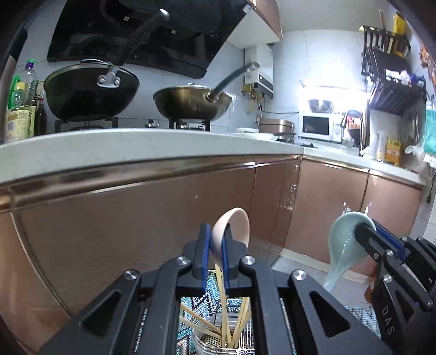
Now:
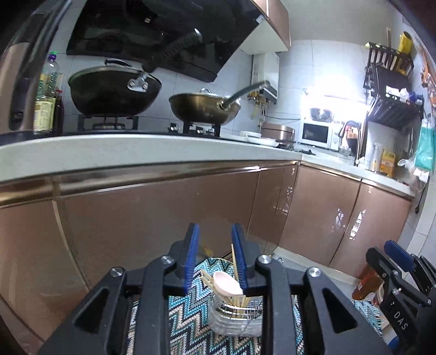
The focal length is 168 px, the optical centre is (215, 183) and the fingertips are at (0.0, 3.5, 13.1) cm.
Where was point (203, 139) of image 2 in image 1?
[187, 131]
